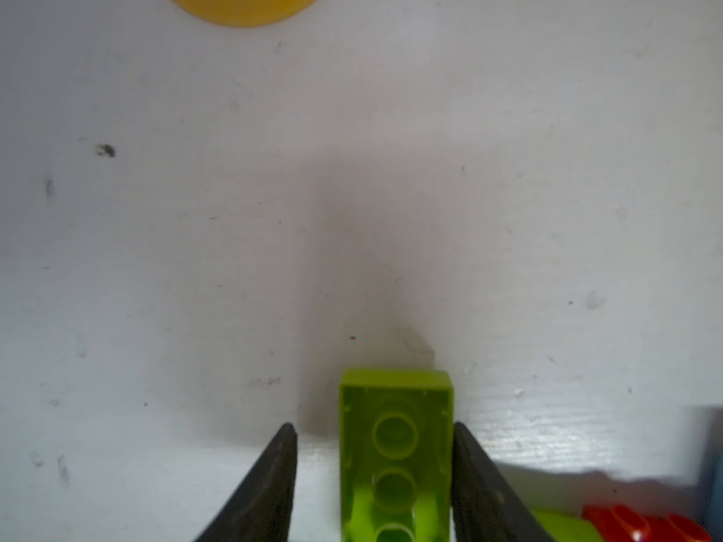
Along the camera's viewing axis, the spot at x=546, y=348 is nine centimetres out.
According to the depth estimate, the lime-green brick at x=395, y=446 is eight centimetres from the camera.
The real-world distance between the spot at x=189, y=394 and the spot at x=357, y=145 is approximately ten centimetres.
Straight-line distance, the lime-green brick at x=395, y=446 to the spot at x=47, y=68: fifteen centimetres.
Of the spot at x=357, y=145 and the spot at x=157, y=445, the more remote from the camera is the spot at x=157, y=445.
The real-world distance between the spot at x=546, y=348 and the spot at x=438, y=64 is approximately eight centimetres.
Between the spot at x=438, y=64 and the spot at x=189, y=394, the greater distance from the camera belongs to the spot at x=189, y=394.
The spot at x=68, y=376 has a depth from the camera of eleven centimetres.
